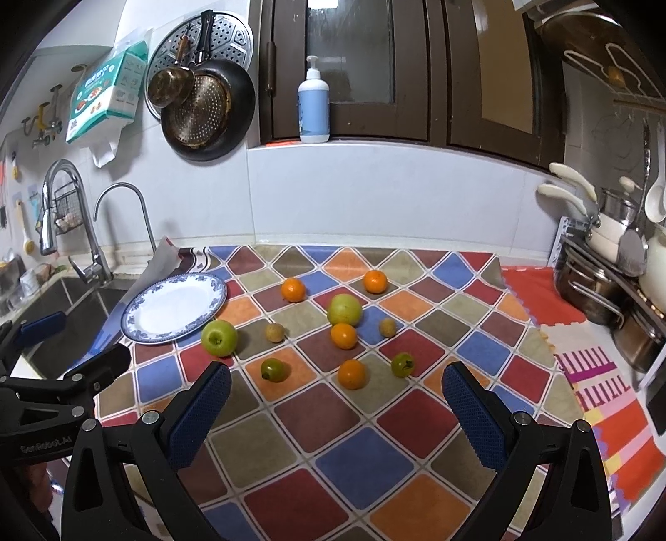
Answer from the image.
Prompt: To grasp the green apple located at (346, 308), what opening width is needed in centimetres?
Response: Just about 4.7cm.

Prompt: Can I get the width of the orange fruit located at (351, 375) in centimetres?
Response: Roughly 3.1cm.

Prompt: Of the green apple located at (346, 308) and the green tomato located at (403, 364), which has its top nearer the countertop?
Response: It's the green tomato.

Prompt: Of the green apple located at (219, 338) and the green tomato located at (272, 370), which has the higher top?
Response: It's the green apple.

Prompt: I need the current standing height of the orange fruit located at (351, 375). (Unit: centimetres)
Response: It stands 2.5cm high.

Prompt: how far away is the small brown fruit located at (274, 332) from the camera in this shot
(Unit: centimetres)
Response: About 33.5cm from the camera.

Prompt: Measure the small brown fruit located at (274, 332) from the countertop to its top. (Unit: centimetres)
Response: Its top is 2.1cm up.

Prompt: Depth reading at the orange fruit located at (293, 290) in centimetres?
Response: Roughly 40.9cm from the viewpoint.

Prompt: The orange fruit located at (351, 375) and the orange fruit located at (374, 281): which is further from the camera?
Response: The orange fruit located at (374, 281), I'd say.

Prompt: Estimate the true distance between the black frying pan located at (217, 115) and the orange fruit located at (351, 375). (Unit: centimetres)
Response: 49.2cm

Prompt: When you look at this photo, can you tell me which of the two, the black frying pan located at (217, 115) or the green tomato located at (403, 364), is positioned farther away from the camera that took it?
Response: The black frying pan, by depth.

